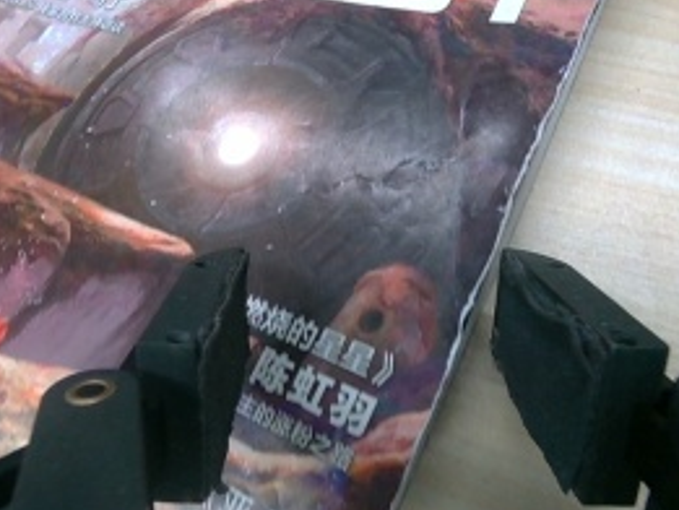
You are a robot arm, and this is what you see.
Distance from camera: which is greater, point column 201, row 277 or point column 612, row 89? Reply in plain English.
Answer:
Of point column 201, row 277 and point column 612, row 89, the more distant from the viewpoint is point column 612, row 89.
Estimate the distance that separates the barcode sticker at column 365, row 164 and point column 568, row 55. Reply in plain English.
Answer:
There isn't a barcode sticker in this view.
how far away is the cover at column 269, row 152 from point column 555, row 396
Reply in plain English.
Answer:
The estimated distance from the cover at column 269, row 152 to point column 555, row 396 is 7.8 cm.
